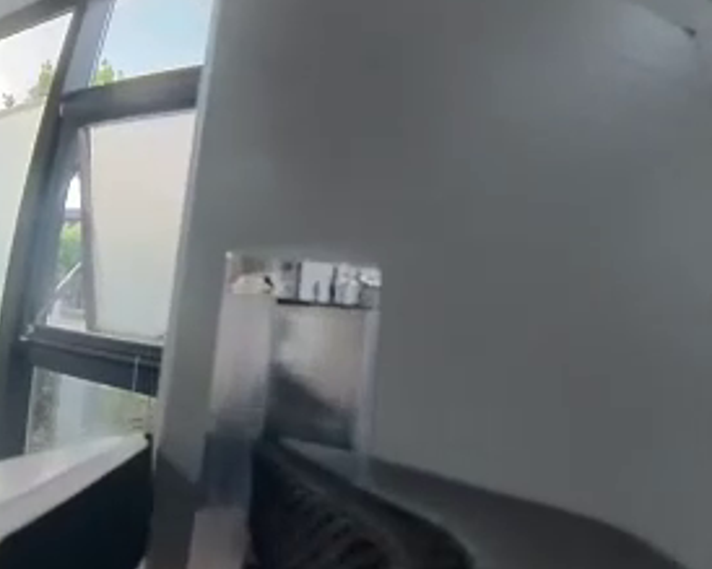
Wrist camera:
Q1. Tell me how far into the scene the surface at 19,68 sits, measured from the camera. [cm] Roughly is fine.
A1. 109 cm.

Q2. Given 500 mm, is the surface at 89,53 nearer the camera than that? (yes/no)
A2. no

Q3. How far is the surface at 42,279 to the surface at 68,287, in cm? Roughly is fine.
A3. roughly 9 cm

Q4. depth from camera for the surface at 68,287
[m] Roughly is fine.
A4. The depth is 0.99 m.

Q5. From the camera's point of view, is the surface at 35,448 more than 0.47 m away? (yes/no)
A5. yes

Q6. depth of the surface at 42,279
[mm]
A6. I'd estimate 950 mm.

